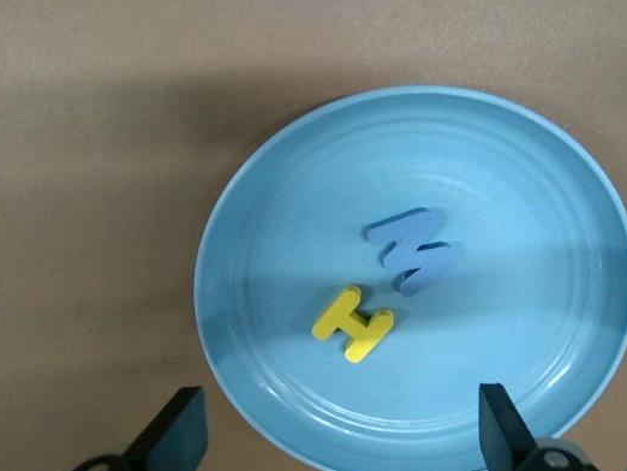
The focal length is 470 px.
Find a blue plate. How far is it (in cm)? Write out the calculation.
Position in the image: (263, 220)
Edge pixels: (221, 388), (609, 181)
Size in pixels = √((609 - 221)² + (388 - 181)²) = 440 px
Real size ≈ 19.4 cm
Depth = focal length × real size / size in pixels = 470 × 19.4 / 440 = 20.7 cm
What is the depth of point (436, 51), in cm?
19.8
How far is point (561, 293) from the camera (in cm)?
22.5
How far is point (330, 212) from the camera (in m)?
0.214
